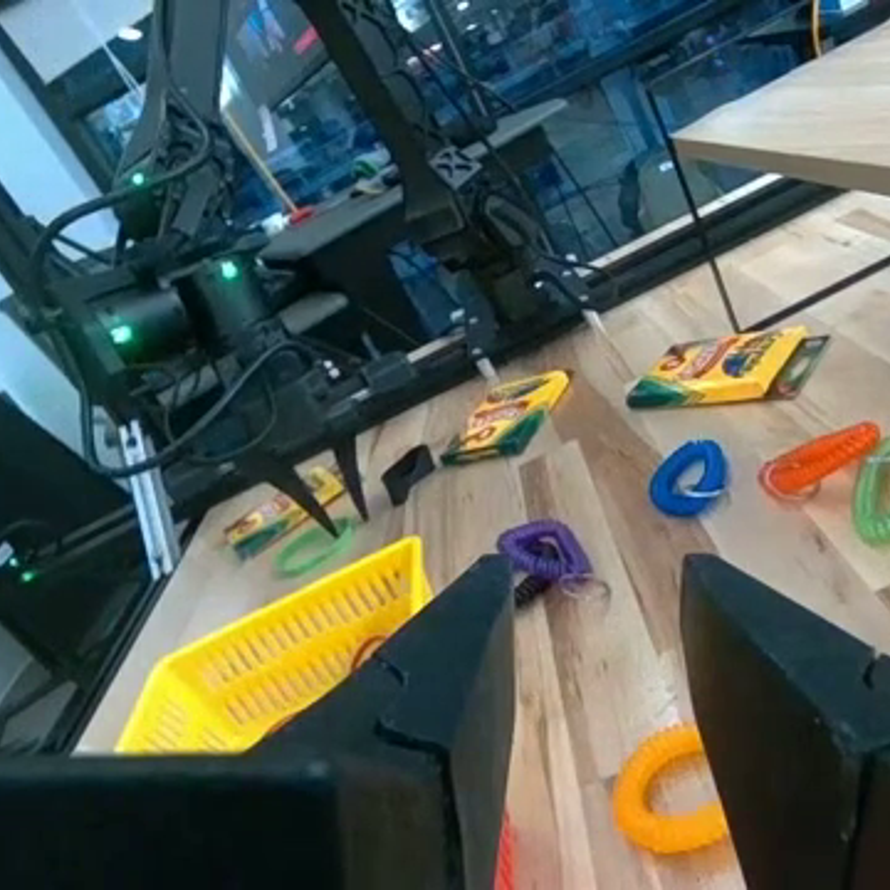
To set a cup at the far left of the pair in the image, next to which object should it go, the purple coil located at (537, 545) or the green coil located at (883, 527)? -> the purple coil
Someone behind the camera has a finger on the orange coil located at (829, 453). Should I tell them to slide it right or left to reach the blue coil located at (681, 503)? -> left
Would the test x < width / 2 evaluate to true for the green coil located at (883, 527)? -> no
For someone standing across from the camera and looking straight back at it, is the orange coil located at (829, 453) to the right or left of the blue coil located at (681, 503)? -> left
